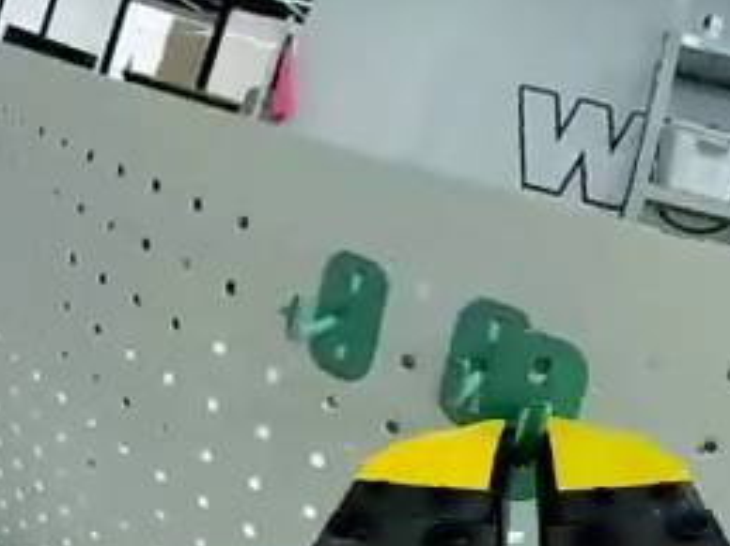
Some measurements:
At what distance from the camera does the point at (441, 66) appear? Round it. Don't use digits. -> two hundred fifty-nine centimetres
How far from the camera would you say the plate at (142, 296) is? Round it. Don't use digits. -> twenty-five centimetres
Of the point at (257, 384) and the point at (12, 204), which sits deeper in the scene? -> the point at (12, 204)
Between the green hook assembly at (517, 367) and the point at (353, 465), which is further from where the shot was taken? -> the point at (353, 465)
